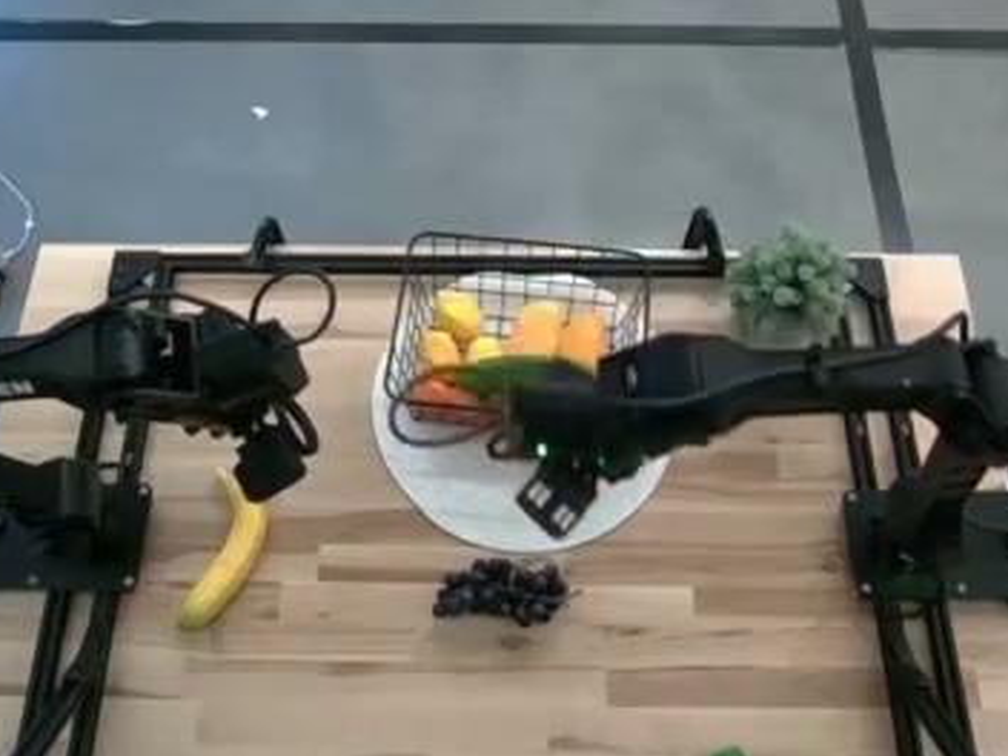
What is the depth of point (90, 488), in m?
0.927
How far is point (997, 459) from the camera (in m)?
0.688
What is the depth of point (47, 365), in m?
0.682
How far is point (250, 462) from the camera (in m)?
0.842
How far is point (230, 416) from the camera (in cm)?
81.2
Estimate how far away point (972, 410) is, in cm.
64.8
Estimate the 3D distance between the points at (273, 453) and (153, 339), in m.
0.172
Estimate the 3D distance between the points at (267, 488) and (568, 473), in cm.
27.5
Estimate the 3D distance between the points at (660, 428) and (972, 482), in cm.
34.2
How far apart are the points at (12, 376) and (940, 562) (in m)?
0.868
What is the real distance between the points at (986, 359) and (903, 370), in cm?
10.4
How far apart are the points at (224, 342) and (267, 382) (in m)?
0.046
